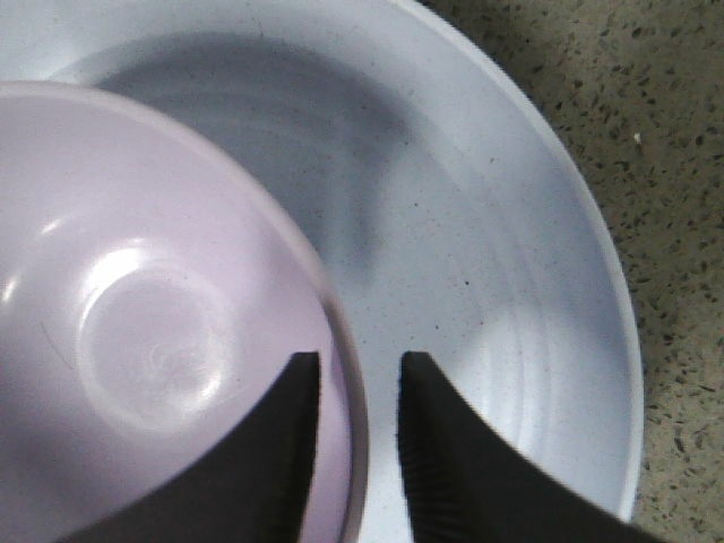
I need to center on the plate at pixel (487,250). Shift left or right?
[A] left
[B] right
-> [B]
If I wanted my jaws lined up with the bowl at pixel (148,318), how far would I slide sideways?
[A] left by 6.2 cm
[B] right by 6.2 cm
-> [A]
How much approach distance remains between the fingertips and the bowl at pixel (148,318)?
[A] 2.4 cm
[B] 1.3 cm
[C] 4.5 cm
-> [C]
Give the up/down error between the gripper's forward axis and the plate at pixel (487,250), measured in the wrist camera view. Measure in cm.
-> up by 1.9 cm
